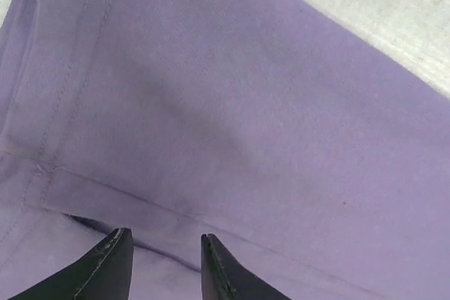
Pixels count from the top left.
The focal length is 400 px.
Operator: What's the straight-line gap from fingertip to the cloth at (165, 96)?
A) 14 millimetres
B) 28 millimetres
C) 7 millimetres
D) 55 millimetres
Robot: D
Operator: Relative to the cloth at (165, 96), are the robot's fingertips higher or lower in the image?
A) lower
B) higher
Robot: A
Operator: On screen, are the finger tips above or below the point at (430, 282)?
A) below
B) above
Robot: B
